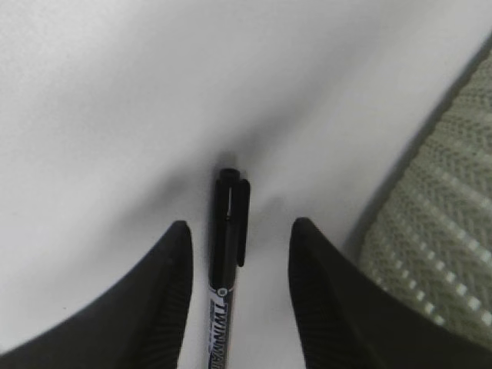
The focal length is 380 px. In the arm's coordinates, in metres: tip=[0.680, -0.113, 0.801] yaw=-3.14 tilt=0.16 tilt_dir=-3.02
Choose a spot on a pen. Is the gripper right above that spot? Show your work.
Pen: pixel (231, 191)
Where the gripper would land: (234, 218)
Gap right in the picture ≈ -0.001 m
Gap up in the picture ≈ 0.011 m
Picture right, in the arm's axes = (cos(yaw), sin(yaw)) = (cos(-3.14), sin(-3.14)) = (-1.000, -0.002)
Picture up, in the arm's axes = (-sin(yaw), cos(yaw)) = (0.002, -1.000)
Move = gap right × picture right + gap up × picture up = -0.001 × (-1.000, -0.002) + 0.011 × (0.002, -1.000) = (0.001, -0.011) m
Target = tip + move = (0.680, -0.113) + (0.001, -0.011) = (0.681, -0.124) m
Distance to move = √(0.001² + (-0.011)²) = 0.011 m
Lined up (within 0.02 m)? 0.011 < 0.02, so yes
